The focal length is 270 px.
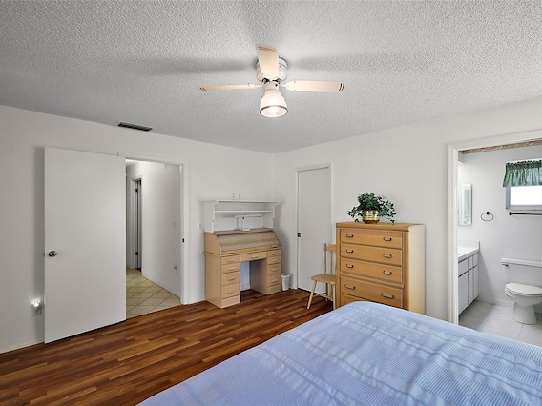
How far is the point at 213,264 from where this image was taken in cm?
400

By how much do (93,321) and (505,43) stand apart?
4.51 metres

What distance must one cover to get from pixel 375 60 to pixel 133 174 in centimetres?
574

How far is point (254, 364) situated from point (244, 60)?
184 cm

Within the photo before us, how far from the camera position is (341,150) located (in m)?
4.00

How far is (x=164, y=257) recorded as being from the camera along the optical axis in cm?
484

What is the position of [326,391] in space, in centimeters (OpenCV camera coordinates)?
(24, 79, 111)

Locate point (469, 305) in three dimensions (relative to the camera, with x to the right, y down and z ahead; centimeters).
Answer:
(286, 147, 373)

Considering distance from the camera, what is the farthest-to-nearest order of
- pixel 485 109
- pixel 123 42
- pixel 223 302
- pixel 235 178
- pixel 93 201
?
pixel 235 178 > pixel 223 302 > pixel 93 201 > pixel 485 109 > pixel 123 42

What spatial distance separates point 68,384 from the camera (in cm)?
222

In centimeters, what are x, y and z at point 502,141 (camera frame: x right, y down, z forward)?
(229, -61, 256)

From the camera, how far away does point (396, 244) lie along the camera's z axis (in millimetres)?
2853

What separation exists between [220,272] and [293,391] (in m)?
2.85

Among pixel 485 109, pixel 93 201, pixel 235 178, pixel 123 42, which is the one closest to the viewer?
pixel 123 42

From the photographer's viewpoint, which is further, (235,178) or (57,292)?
(235,178)

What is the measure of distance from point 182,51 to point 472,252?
14.0 feet

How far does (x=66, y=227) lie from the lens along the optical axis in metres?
3.03

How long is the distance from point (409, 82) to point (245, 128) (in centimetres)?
195

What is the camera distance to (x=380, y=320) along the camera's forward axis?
5.77ft

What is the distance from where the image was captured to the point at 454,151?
2.87 metres

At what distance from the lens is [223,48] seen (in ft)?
5.56

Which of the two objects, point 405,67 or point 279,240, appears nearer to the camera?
point 405,67

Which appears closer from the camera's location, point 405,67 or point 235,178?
point 405,67
